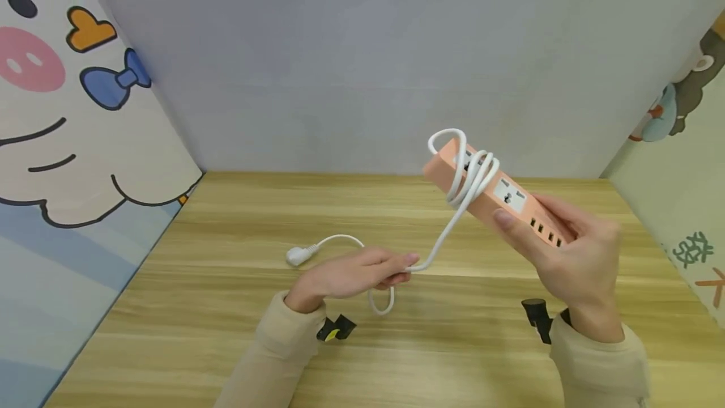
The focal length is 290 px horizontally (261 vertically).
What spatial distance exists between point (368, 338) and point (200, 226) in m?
0.435

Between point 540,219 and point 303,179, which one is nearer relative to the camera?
point 540,219

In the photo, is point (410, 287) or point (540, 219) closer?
point (540, 219)

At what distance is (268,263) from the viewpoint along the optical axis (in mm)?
548

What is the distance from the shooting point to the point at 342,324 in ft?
1.229

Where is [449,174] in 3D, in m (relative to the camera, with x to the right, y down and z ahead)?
(0.075, -0.031, 0.264)

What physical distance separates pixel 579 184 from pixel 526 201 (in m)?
0.504

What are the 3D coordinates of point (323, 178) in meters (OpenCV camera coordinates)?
(-0.110, -0.075, 0.727)

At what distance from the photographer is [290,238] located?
0.591 metres

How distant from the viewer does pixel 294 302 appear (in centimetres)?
31.7

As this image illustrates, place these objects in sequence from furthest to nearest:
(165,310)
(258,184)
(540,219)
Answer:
(258,184)
(165,310)
(540,219)

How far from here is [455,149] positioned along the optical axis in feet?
0.897

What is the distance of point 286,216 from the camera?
0.634 metres

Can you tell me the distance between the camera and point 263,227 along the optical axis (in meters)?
0.613

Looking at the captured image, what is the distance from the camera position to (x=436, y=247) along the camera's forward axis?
0.927 ft

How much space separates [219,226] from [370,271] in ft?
1.439

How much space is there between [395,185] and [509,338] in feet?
1.339

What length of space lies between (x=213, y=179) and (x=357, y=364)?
0.588m

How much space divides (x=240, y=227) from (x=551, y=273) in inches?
22.27

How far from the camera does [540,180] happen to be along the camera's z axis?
0.687 m

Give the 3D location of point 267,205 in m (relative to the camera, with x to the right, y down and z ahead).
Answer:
(-0.229, 0.001, 0.657)

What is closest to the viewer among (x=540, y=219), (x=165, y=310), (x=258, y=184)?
(x=540, y=219)

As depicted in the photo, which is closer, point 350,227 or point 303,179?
point 350,227
